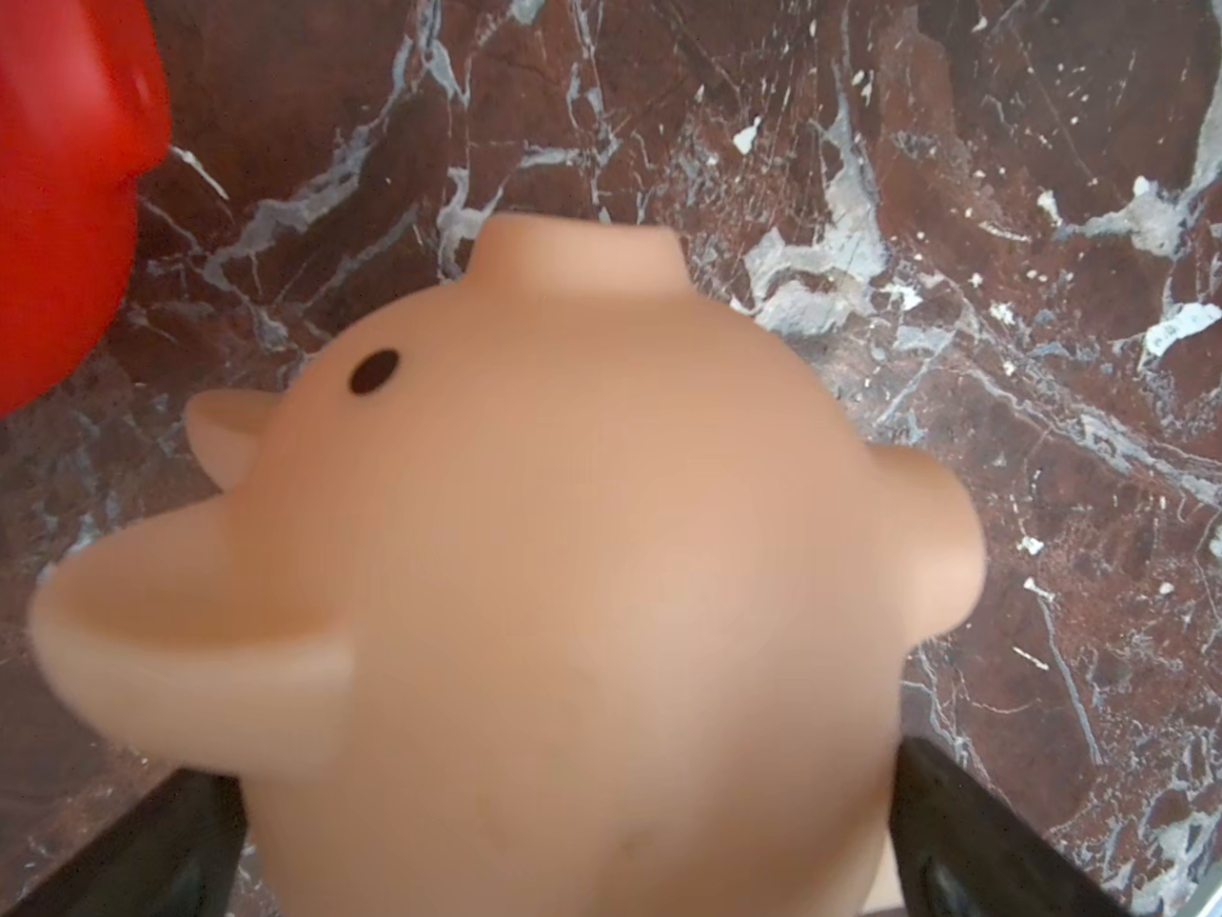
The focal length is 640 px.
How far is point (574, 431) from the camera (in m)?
0.069
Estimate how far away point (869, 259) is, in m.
0.168
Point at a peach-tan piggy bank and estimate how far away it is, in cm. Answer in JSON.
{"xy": [532, 619], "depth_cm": 6.3}
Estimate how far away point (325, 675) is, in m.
0.063
